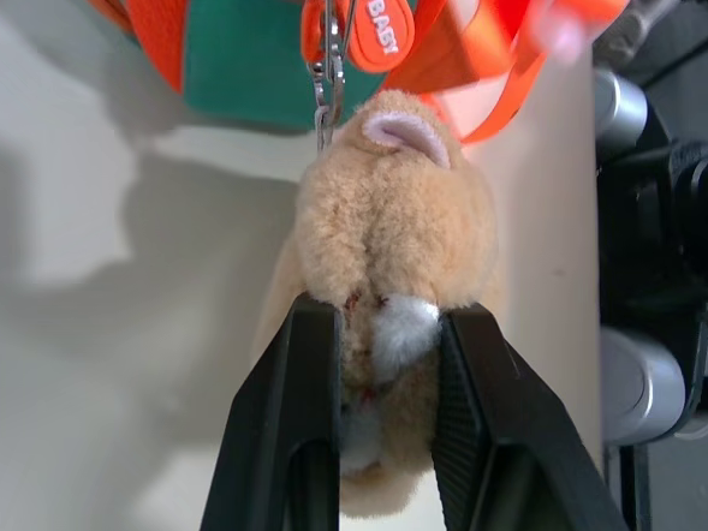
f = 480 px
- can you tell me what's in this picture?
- black gripper jaws are around a fuzzy tan stuffed animal with a metal clasp on a pale surface, with orange and green items at the top and some machinery on the right.
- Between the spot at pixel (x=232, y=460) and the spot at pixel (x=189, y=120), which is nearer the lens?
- The spot at pixel (x=232, y=460)
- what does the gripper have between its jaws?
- a tan plush toy
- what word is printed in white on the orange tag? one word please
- baby
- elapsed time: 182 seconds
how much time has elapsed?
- 182 seconds
